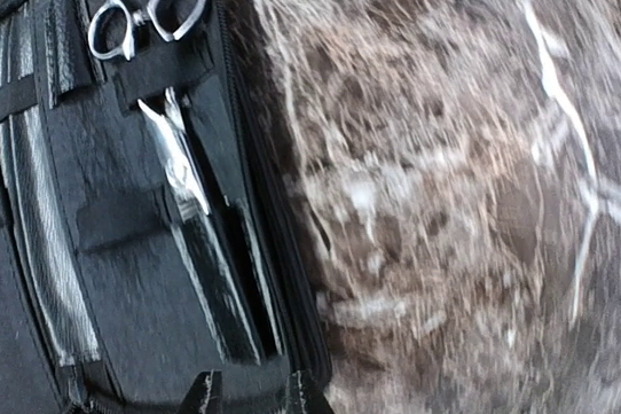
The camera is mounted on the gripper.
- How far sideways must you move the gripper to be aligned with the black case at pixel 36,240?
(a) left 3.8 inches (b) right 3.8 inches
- (a) left 3.8 inches
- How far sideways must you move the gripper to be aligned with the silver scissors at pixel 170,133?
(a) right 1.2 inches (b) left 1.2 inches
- (b) left 1.2 inches
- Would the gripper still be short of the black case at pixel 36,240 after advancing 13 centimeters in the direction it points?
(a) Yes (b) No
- (b) No
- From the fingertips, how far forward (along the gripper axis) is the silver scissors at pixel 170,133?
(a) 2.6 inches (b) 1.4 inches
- (a) 2.6 inches
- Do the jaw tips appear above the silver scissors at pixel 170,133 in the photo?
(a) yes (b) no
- (b) no
